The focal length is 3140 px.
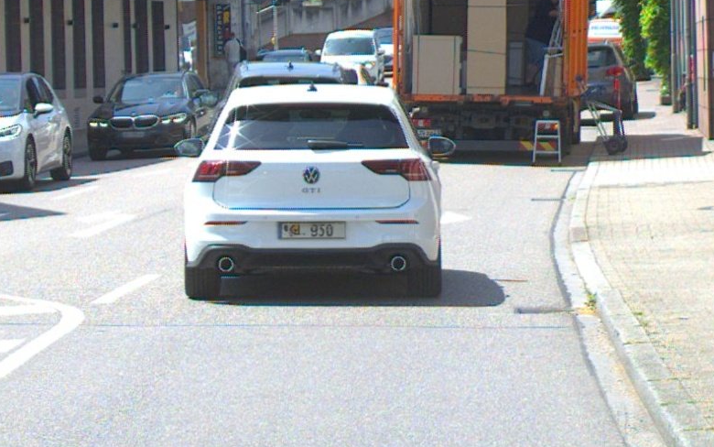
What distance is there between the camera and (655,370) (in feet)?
51.9

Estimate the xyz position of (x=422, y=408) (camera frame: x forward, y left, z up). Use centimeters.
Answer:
(1448, -30, -85)

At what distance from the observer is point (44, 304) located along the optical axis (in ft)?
67.1

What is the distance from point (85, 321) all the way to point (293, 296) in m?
2.58

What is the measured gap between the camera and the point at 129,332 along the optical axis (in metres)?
18.5

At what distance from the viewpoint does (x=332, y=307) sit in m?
20.6

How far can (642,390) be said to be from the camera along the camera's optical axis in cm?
1527

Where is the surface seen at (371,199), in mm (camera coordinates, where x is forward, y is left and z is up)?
(20371, -91, 155)

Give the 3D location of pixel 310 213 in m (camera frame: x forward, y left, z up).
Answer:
(20.29, 0.30, 0.06)

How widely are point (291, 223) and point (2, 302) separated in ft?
6.53

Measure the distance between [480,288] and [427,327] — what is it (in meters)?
3.20

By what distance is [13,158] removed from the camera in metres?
40.9

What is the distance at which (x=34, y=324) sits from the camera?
62.5 ft

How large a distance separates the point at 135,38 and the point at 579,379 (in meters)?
53.1

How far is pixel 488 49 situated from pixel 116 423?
3499cm

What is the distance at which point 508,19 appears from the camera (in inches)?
1904

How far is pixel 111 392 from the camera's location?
15141 millimetres
